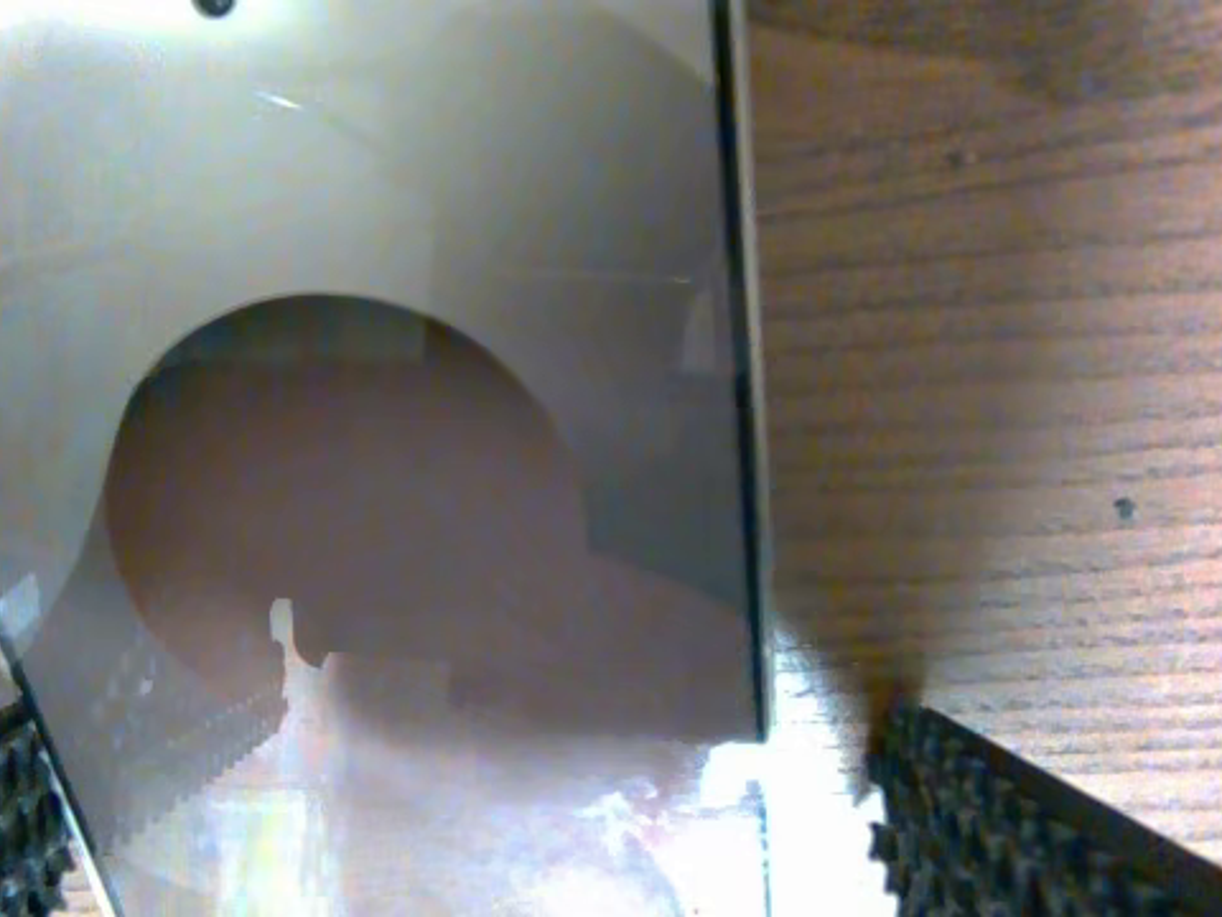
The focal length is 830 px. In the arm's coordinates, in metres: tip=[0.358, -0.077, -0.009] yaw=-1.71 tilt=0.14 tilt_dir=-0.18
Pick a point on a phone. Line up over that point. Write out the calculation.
Phone: at (296, 255)
Where the gripper would land: (489, 746)
Offset right in the picture ≈ -0.019 m
Offset up in the picture ≈ 0.056 m
Picture right, in the arm's axes = (cos(yaw), sin(yaw)) = (cos(-1.71), sin(-1.71)) = (-0.139, -0.990)
Picture up, in the arm's axes = (-sin(yaw), cos(yaw)) = (0.990, -0.139)
Move = offset right * picture right + offset up * picture up = -0.019 * (-0.139, -0.990) + 0.056 * (0.990, -0.139) = (0.058, 0.011) m
Target = tip + move = (0.358, -0.077) + (0.058, 0.011) = (0.416, -0.066) m
Distance to move = sqrt(0.058^2 + 0.011^2) = 0.059 m
Lined up to begin with (within 0.02 m)? 0.059 >= 0.02, so no
